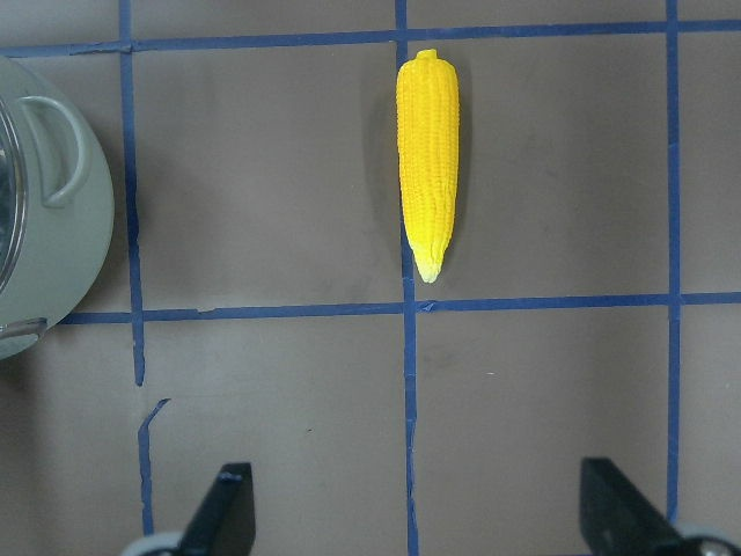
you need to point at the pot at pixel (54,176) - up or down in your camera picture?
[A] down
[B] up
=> [B]
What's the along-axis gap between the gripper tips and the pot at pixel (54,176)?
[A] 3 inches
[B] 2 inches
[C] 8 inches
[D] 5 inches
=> [C]
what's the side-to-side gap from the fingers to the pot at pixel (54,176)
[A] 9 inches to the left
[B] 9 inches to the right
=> [A]
